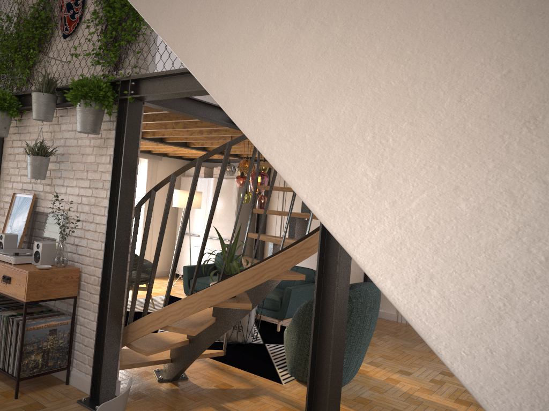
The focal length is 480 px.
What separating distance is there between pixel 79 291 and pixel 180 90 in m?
1.95

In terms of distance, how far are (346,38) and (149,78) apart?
330 centimetres

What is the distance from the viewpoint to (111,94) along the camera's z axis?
378 centimetres

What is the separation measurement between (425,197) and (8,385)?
14.3 feet

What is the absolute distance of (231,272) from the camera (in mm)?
3743

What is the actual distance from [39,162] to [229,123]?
67.7 inches

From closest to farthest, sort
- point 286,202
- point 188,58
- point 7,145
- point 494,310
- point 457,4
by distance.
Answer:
point 494,310
point 457,4
point 188,58
point 7,145
point 286,202

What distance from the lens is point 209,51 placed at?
2.03ft

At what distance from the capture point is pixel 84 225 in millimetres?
4008

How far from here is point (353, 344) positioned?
4194 millimetres

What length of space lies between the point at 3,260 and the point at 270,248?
2.21 meters

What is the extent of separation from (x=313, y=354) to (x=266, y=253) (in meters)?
6.21

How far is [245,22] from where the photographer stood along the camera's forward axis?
586 mm

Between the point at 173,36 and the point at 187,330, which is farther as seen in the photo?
the point at 187,330

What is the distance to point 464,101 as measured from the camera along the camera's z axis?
0.42 meters

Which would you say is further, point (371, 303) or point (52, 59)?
point (52, 59)

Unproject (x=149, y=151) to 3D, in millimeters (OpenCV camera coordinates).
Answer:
(-2330, -630, 8881)

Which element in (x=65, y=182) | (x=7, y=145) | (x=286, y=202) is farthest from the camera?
(x=286, y=202)

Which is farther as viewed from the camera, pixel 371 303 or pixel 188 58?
pixel 371 303

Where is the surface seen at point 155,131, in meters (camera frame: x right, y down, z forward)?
(-1.59, -0.71, 6.31)

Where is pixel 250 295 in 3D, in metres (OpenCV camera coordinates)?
(-0.20, 0.91, 3.94)

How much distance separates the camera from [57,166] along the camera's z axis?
14.2 ft

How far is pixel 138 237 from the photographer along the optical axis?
29.1 feet
